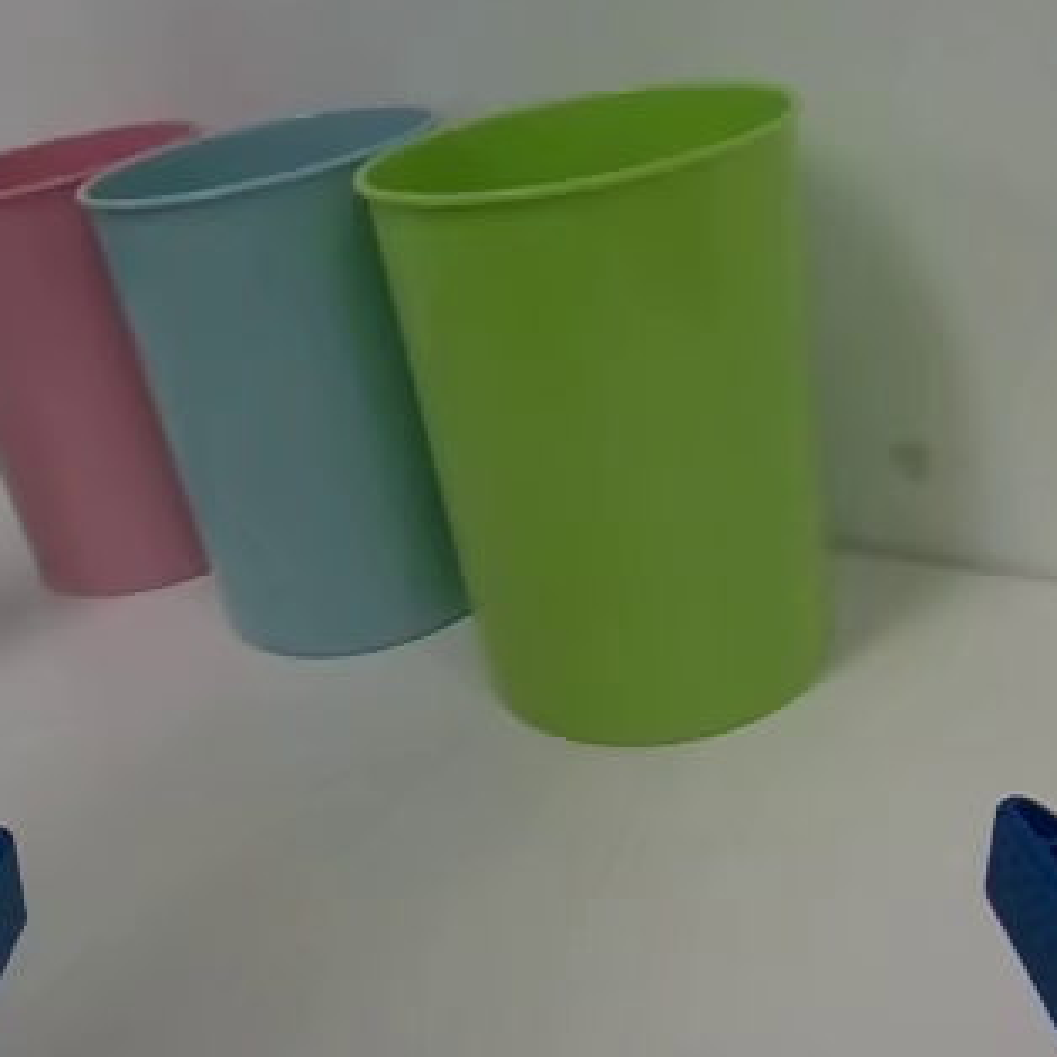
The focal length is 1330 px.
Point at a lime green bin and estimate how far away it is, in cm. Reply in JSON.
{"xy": [610, 358], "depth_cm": 44.2}
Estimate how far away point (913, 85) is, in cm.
50.8
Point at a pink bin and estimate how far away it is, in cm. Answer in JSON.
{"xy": [15, 270], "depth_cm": 64.1}
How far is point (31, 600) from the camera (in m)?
0.730
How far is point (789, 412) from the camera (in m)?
0.477
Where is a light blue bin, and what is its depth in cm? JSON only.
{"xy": [260, 314], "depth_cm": 54.0}
